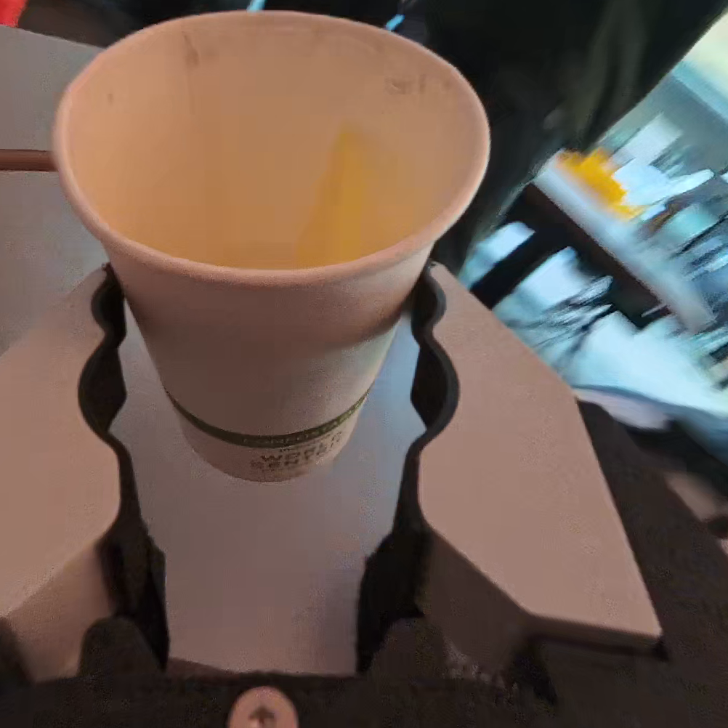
Roughly how far is the spot at pixel (264, 167) from the white paper cup at (269, 224) in the actual scene? I need it in meters. Format: JSON
Answer:
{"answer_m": 0.018}
What is the distance between the camera and the spot at pixel (142, 171)? I need it in meters. Format: JSON
Answer:
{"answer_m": 0.131}
For the white paper cup at (269, 224) and the spot at pixel (495, 439), whose distance to the camera is larger? Format: JSON
Answer:
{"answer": "white paper cup at (269, 224)"}
Ranking the spot at pixel (42, 614) and the spot at pixel (277, 253) by distance from the camera, which comes out farther? Format: JSON
Answer:
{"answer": "spot at pixel (277, 253)"}
What's the range from the camera to the spot at pixel (264, 167)? I need it in meters. Format: JSON
Answer:
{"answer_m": 0.155}
